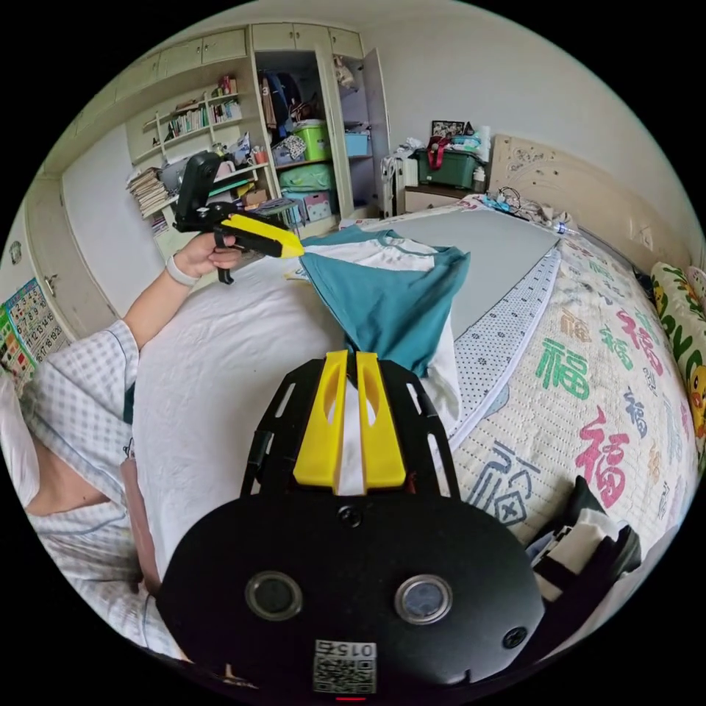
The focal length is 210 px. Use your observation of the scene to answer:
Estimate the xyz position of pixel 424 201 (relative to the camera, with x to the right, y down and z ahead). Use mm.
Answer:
(744, -1558, 1681)

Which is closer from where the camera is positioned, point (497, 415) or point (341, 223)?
point (497, 415)

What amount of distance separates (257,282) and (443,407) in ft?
1.70

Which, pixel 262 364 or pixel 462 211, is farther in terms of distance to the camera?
pixel 462 211

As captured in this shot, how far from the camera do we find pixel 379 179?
7.621 feet

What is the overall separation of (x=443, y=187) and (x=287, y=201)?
63.73 inches

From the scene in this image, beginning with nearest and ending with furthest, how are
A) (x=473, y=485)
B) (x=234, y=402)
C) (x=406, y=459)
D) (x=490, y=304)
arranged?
(x=406, y=459), (x=473, y=485), (x=234, y=402), (x=490, y=304)

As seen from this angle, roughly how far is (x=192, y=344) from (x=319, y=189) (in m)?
2.81

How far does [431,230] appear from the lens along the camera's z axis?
2.230 ft

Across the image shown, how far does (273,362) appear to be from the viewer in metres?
0.31

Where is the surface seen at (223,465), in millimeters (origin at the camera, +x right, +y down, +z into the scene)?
(-157, 134, 205)

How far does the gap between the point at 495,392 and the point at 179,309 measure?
2.522 ft

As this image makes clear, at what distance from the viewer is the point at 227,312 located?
0.42 meters

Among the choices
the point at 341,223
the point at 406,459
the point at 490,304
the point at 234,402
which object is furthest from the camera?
the point at 341,223

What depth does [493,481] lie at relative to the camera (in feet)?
0.57

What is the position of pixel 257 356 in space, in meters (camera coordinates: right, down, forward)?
(-0.152, 0.000, 0.317)

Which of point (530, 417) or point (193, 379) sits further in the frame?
point (193, 379)

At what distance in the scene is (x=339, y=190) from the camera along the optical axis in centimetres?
212.1

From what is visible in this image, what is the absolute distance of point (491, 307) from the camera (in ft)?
1.14

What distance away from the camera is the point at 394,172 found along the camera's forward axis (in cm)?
172.0

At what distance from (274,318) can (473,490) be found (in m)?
0.41

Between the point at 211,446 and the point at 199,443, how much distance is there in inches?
0.94

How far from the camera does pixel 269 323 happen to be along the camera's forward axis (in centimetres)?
37.1
